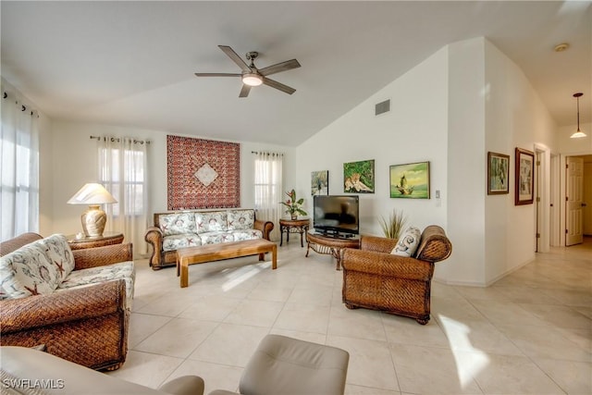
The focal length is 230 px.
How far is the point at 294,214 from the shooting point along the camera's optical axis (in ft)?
18.2

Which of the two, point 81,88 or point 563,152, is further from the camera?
point 563,152

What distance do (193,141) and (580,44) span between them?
6.07 metres

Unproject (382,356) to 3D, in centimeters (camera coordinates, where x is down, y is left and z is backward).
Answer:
(123, -67, -179)

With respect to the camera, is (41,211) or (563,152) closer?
(41,211)

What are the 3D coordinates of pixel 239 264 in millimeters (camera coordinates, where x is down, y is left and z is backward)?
(1169, 999, -4070)

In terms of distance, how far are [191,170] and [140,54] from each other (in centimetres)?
256

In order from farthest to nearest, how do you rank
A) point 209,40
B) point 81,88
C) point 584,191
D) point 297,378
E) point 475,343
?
point 584,191 → point 81,88 → point 209,40 → point 475,343 → point 297,378

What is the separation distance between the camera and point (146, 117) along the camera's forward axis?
3.90 metres

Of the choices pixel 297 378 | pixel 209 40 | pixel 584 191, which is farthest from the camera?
pixel 584 191

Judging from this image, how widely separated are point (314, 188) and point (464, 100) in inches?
127

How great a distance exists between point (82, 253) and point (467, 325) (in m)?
4.01

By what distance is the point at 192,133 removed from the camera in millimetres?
4691

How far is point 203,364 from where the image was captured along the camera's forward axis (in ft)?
5.61

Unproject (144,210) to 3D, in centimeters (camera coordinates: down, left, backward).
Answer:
(24, 277, -425)

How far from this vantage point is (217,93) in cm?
354

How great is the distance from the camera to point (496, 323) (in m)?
2.21

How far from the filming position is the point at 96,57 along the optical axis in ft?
7.80

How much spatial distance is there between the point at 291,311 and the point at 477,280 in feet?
8.26

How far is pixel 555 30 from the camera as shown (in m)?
2.76

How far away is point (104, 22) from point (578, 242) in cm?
936

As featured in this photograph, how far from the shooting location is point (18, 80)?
2518 mm

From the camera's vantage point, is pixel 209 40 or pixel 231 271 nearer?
pixel 209 40
